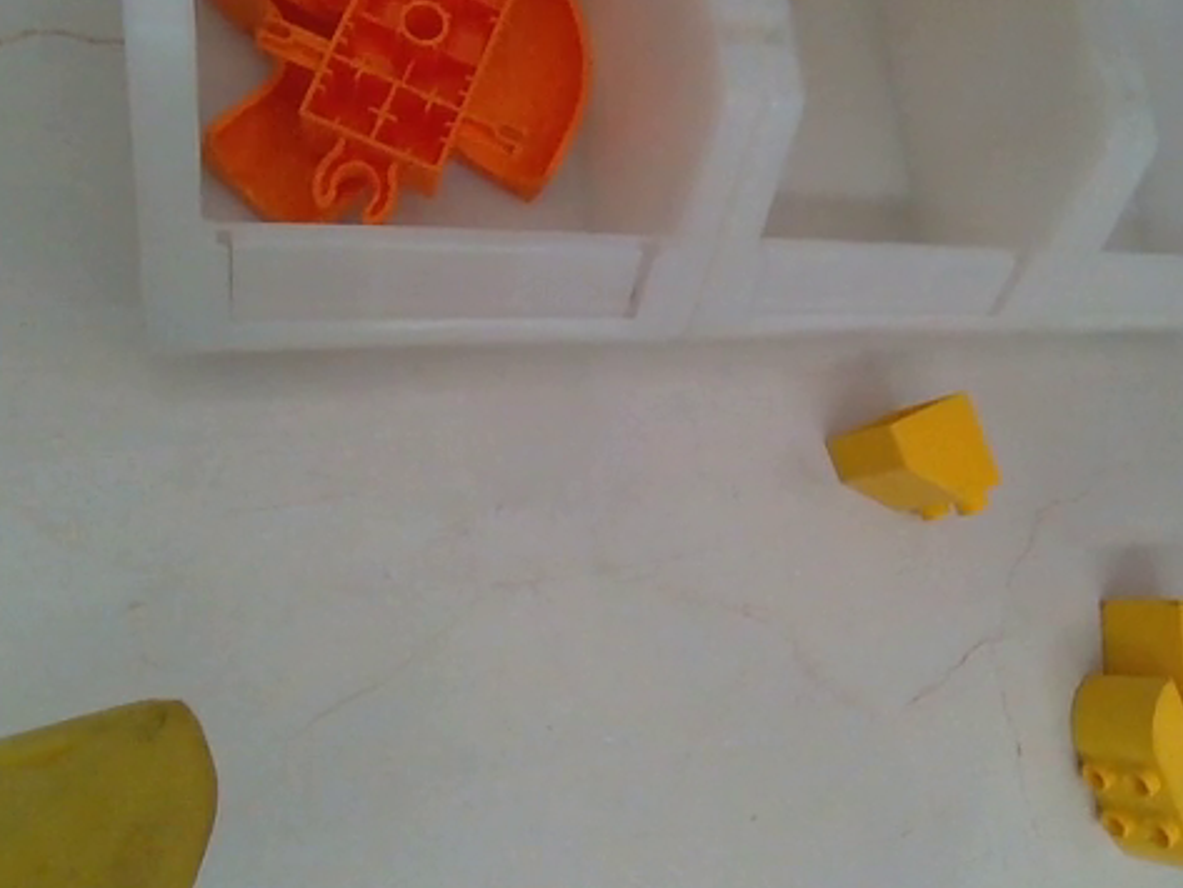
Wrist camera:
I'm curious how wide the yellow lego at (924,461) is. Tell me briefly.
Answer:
3.9 cm, roughly.
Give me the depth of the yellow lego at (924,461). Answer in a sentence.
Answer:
It's roughly 26.9 cm from the lens.
